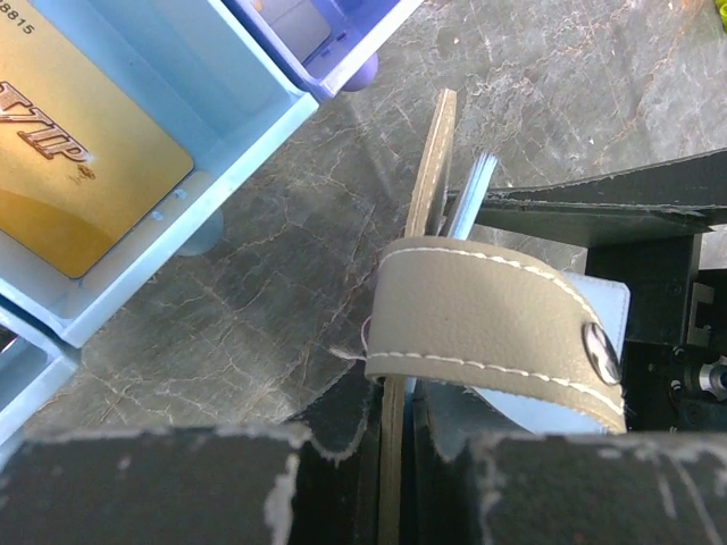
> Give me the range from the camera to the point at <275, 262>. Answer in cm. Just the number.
19.8
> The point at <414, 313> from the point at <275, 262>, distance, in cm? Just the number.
12.2
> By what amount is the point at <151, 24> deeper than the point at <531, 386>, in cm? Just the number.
7.1
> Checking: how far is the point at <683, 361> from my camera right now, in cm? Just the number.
16.1
